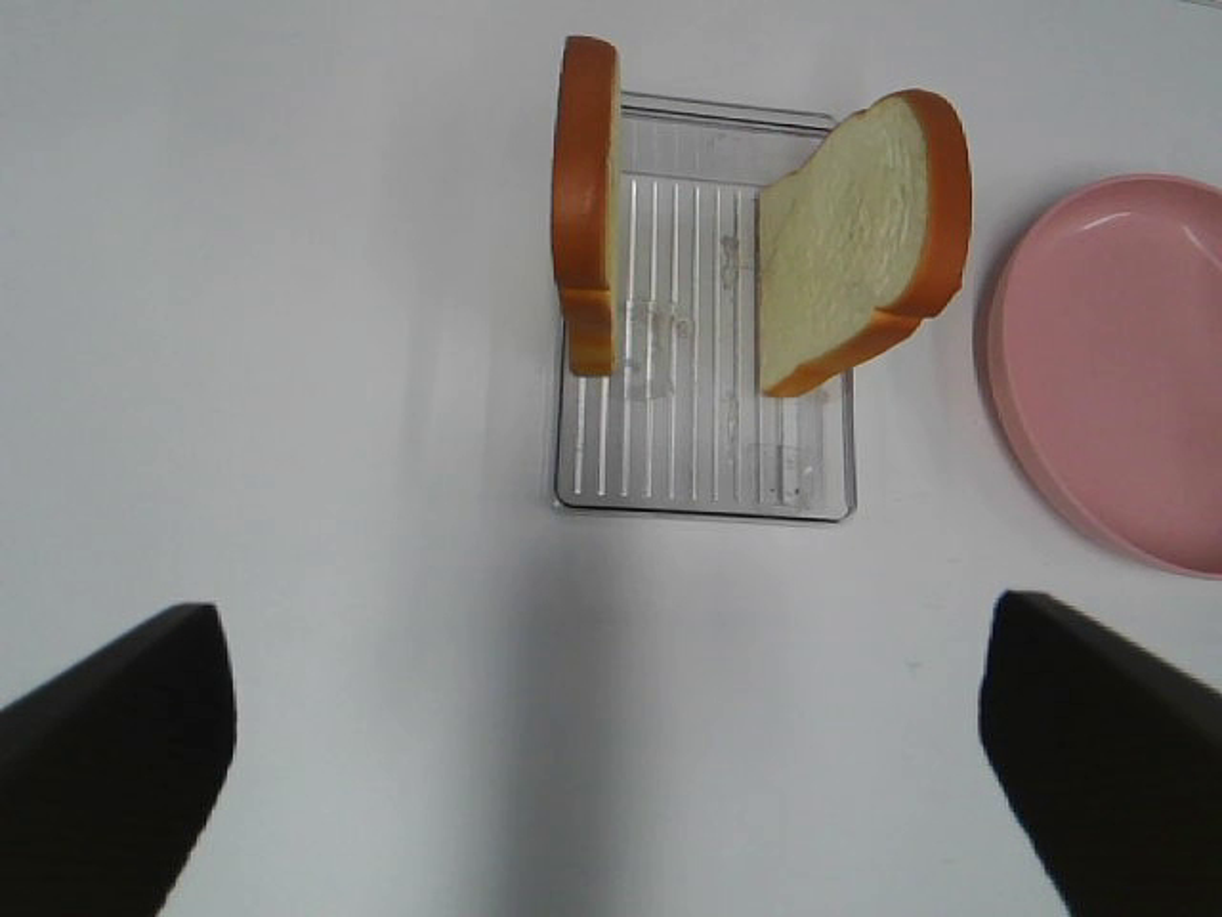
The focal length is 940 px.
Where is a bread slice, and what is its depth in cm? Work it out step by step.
Position in the image: (867, 228)
Edge pixels: (862, 361), (866, 111)
Span in pixels = sqrt((866 - 862)^2 + (361 - 111)^2) = 250 px
True span ≈ 10.3 cm
Distance = focal length * true span / span in pixels = 940 * 10.3 / 250 = 38.7 cm
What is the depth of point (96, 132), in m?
0.438
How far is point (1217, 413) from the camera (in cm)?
50.0
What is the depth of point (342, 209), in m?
0.450
